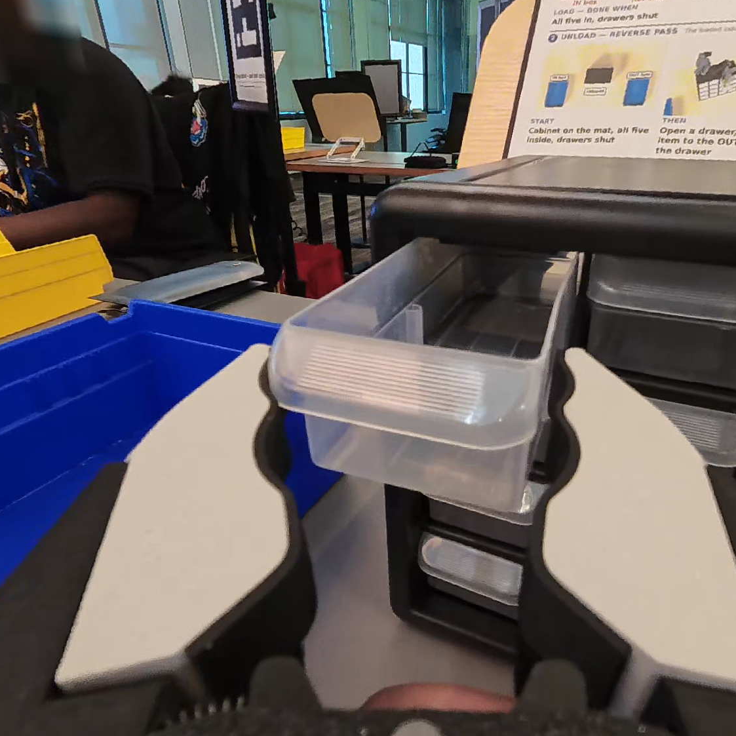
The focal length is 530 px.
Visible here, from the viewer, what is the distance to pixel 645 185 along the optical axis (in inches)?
6.20

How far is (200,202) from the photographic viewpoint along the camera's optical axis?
1.382m

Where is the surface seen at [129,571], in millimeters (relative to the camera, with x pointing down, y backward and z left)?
(27, -73, 31)

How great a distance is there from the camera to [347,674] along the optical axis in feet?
0.815

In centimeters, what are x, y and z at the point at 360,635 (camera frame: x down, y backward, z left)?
(13.8, -26.6, 0.1)

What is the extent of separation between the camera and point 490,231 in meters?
0.162

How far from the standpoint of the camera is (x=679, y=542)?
0.070 m

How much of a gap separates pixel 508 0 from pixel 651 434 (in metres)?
1.938

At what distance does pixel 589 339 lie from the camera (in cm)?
17.1

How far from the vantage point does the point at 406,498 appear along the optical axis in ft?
0.747

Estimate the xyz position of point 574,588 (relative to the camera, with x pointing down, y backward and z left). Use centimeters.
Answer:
(2.9, -6.5, -2.8)

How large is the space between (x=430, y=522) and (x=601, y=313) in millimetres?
128

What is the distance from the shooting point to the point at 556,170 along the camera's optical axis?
20.6 cm

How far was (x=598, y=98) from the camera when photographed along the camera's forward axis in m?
0.356
